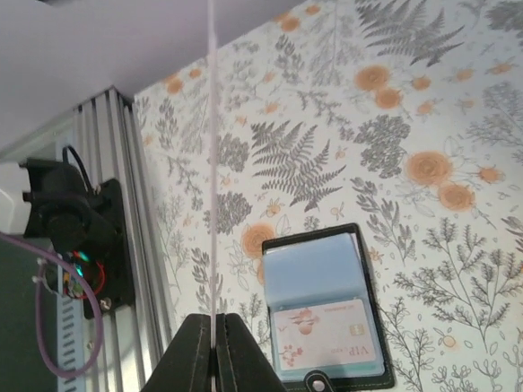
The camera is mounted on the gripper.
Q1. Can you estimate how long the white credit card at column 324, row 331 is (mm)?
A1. 86 mm.

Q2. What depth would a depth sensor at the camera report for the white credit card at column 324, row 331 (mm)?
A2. 360 mm.

